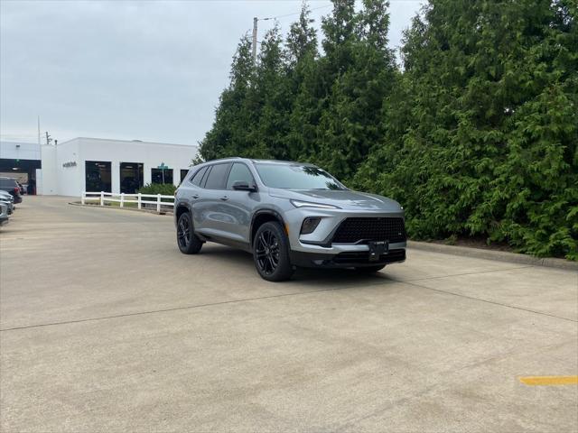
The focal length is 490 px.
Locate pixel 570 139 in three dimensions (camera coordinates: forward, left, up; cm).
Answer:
(886, -512, 141)

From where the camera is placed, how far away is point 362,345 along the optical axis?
14.2ft

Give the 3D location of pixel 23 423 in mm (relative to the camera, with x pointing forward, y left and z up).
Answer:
(2891, 1575, -1232)

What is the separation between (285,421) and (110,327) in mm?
2533

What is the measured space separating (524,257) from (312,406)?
291 inches

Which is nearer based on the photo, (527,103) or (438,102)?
(527,103)

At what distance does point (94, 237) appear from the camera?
12812 mm

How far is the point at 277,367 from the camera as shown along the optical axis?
379cm

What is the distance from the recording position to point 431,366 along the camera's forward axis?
3854mm

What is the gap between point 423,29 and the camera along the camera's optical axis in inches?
535

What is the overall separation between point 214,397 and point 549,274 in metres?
6.78

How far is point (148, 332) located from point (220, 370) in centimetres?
122

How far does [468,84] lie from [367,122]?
4158 millimetres

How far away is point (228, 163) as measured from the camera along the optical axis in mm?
8758

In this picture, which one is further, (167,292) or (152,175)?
(152,175)

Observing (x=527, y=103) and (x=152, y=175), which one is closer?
(x=527, y=103)

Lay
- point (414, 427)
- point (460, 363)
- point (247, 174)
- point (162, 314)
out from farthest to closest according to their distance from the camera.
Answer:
1. point (247, 174)
2. point (162, 314)
3. point (460, 363)
4. point (414, 427)

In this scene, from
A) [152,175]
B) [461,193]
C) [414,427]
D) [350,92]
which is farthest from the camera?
[152,175]

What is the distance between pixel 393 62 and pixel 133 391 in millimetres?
14130

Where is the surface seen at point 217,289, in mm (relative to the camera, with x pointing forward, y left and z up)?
(6523, 963, -975)

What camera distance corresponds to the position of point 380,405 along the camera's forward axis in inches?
125

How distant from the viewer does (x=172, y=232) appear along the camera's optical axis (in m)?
14.6

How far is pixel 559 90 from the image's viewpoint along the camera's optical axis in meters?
8.65
